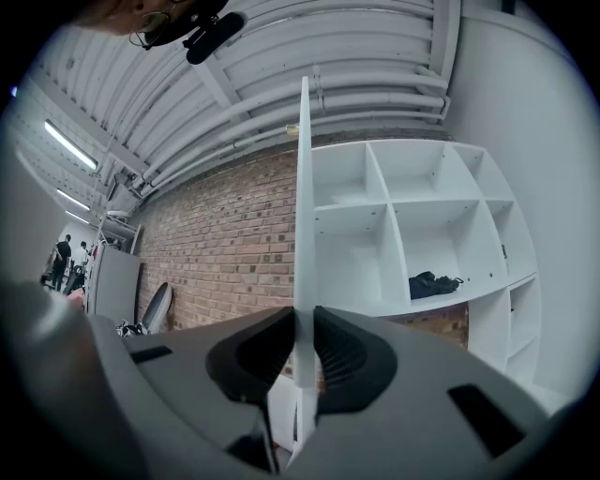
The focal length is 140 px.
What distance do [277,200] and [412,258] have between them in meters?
0.827

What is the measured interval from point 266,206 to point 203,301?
2.555 ft

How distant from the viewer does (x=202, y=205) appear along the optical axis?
3.759 feet

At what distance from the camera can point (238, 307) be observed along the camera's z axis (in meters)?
0.727

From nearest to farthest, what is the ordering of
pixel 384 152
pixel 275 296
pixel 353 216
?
pixel 353 216
pixel 384 152
pixel 275 296

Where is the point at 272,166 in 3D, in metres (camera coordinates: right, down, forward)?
(-0.249, -0.579, 1.069)

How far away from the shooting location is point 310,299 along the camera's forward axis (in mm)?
107

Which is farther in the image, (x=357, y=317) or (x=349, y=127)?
(x=349, y=127)

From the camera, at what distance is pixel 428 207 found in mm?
396

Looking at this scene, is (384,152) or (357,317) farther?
(384,152)

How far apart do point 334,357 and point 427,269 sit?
66.5 centimetres

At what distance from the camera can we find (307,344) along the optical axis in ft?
0.320

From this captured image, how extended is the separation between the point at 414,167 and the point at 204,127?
156.9 cm

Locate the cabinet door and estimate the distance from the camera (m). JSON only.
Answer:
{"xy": [304, 187], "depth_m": 0.136}

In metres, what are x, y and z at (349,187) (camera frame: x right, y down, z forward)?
(0.248, -0.267, 0.720)

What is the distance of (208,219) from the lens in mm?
1048

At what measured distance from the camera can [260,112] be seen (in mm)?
1130

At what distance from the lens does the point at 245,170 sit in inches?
45.34
